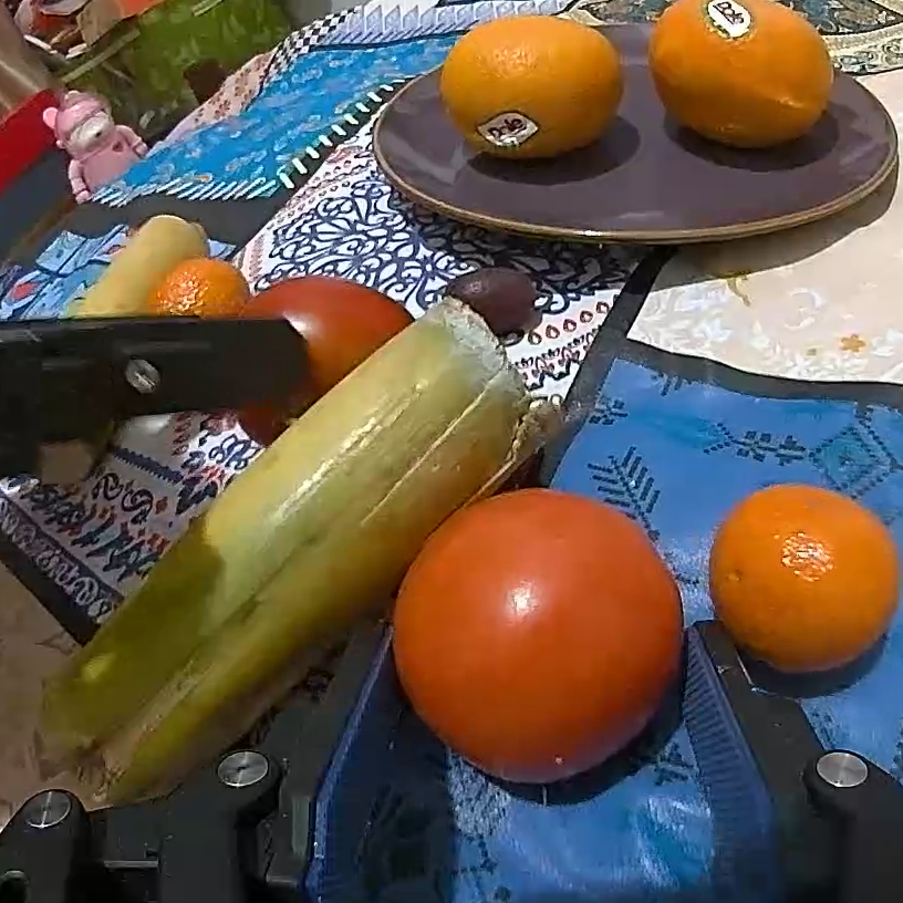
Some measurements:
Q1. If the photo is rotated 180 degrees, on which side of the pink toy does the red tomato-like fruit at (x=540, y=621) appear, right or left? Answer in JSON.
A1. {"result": "left"}

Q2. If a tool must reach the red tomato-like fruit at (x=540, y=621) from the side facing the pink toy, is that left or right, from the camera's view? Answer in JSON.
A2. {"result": "left"}

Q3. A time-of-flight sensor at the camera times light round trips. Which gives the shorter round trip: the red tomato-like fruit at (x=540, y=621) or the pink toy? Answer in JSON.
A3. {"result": "the red tomato-like fruit"}

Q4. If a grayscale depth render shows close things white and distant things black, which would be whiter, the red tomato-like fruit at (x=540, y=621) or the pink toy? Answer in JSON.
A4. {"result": "the red tomato-like fruit"}

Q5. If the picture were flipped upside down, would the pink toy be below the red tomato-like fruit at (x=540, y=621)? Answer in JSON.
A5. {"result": "yes"}

